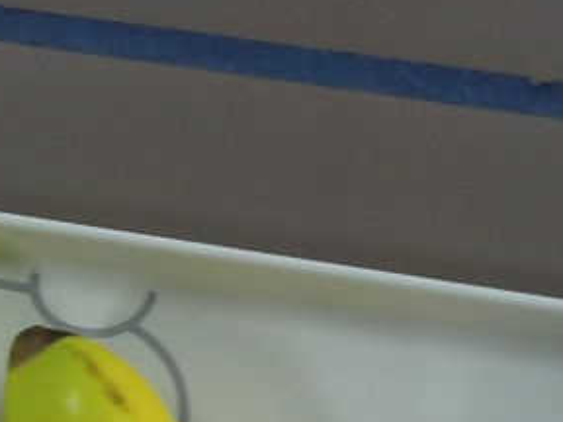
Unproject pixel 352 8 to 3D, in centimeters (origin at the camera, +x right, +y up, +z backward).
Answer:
(1.8, 5.1, -23.1)

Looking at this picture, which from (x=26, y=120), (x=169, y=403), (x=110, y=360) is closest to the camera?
(x=110, y=360)

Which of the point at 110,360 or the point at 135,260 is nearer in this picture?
the point at 110,360

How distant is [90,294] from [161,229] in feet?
0.074

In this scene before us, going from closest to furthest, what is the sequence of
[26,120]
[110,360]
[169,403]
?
1. [110,360]
2. [169,403]
3. [26,120]

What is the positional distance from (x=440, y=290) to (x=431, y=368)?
18 millimetres

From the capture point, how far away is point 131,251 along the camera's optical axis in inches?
8.39

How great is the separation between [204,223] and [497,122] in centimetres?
7.5

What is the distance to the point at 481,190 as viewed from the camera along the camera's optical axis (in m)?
0.217

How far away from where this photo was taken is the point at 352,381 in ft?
0.681

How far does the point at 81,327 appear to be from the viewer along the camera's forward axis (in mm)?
215

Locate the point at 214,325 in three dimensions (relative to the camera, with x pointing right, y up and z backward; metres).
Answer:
(-0.016, -0.027, -0.213)

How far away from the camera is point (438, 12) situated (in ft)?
0.749

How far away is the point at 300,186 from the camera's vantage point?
221 millimetres

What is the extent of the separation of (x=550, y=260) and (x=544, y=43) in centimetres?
5.4

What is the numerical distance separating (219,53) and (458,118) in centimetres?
6.2

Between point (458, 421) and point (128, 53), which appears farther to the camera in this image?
point (128, 53)

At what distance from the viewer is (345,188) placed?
0.721ft

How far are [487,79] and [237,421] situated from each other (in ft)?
0.335

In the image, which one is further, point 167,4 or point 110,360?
point 167,4

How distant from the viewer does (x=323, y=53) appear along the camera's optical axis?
0.749 ft

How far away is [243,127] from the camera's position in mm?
226

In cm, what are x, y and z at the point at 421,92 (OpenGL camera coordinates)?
(3.4, 2.9, -22.4)
